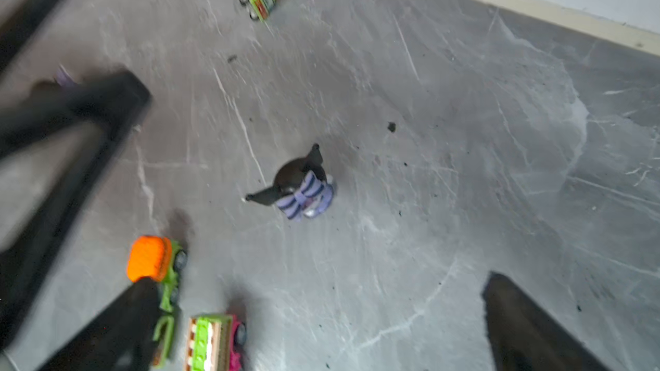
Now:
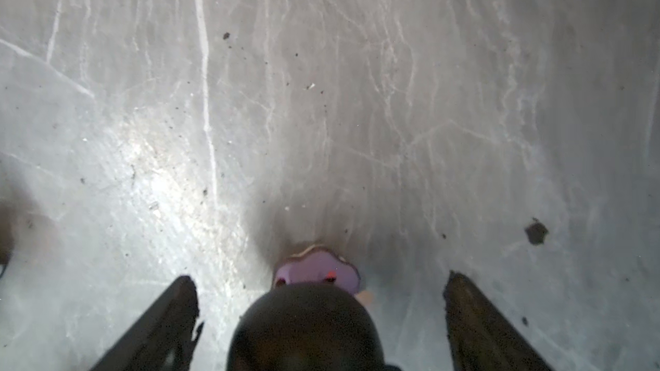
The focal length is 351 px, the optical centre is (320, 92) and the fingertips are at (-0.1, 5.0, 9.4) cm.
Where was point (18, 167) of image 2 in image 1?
[183, 210]
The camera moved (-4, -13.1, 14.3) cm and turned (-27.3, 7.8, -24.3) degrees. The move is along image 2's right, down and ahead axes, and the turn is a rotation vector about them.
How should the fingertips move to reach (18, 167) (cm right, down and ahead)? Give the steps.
Match in image 1: (183, 210)
Lens distortion: small
Corrected for the turn = (183, 210) rotated by (27.3, -7.8, 24.3) degrees = (123, -37)
Disparity in y = -37 - 167 = -204 px
Pixels from centre = -37 - 92 = -129 px
Depth = (focal length * move down - pixels from centre * move ahead) / disparity = (351 * (-13.1) - (-129) * 14.3) / (-204) = (-4598.1 - (-1844.7)) / (-204) = -2753.4 / (-204) = 13.5 cm
Right of the camera: about -11.6 cm
Down from the camera: about 2.7 cm
Offset = (right, down, depth) - fingertips = (-11.6, 2.7, 13.5) - (-0.1, 5.0, 9.4) = (-11.5, -2.3, 4.1) cm
Between the fingers? no
